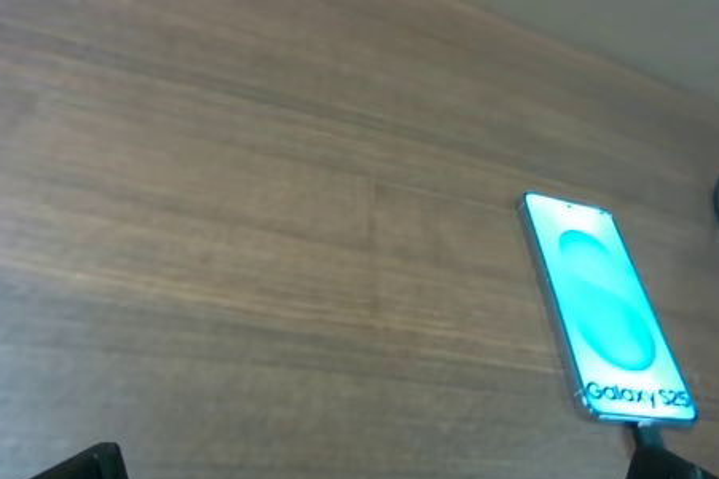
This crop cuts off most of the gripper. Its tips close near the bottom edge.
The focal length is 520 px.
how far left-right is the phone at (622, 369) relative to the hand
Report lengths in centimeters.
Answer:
right 12.0 cm
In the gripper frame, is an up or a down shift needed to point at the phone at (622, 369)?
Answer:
down
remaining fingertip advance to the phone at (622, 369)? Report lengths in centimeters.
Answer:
14.4 cm
